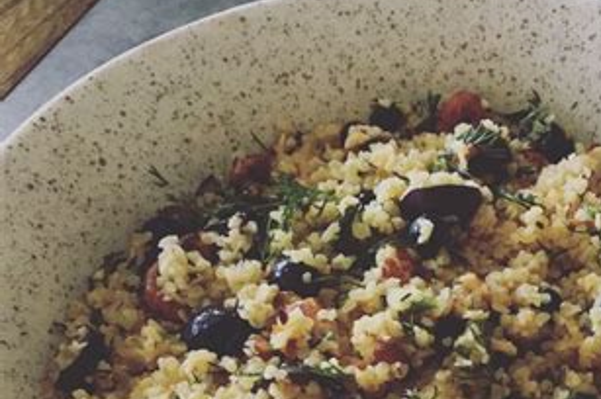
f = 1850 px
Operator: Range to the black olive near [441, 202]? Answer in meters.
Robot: 0.480 m.
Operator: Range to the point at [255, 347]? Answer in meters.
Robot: 0.469 m.
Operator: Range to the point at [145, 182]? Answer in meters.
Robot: 0.518 m.
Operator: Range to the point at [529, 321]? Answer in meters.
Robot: 0.467 m.
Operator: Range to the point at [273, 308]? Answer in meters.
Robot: 0.475 m.
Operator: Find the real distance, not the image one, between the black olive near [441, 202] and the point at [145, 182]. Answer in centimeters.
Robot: 9.2 cm.
